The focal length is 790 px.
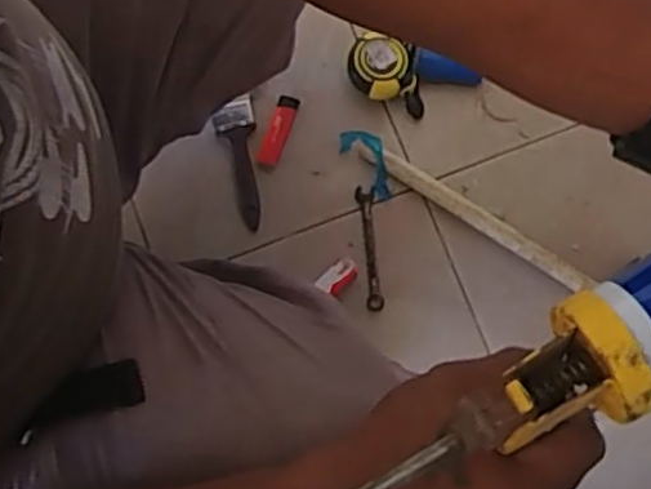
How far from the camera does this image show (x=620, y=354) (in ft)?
0.950

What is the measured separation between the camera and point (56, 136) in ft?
1.280

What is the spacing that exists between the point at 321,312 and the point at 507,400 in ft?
0.688

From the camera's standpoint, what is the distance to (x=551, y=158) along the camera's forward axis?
0.861m

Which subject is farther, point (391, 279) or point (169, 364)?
point (391, 279)

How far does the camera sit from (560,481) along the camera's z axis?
0.345 meters

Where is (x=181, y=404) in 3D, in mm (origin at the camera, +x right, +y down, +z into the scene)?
(-79, 88, 439)

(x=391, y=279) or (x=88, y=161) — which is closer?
(x=88, y=161)

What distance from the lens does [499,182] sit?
2.860ft

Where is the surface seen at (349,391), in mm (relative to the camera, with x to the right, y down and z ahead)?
(14, 82, 438)

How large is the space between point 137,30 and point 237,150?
14.21 inches

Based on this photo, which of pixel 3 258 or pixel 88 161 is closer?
pixel 3 258

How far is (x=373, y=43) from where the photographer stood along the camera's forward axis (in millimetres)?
863

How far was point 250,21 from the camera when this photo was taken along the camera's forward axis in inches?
23.13

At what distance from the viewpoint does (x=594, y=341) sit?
0.291m

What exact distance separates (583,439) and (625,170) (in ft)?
1.846

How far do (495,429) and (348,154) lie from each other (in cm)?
62.5

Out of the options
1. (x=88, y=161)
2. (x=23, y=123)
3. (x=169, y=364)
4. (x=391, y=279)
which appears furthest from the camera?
(x=391, y=279)

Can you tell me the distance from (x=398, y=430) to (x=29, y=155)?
20.8 centimetres

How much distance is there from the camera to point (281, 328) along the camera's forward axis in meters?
0.477

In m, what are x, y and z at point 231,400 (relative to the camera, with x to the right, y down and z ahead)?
(-0.051, 0.085, 0.434)

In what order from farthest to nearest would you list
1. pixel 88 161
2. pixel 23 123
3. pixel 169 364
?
pixel 169 364 > pixel 88 161 > pixel 23 123

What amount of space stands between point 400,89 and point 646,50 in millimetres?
585
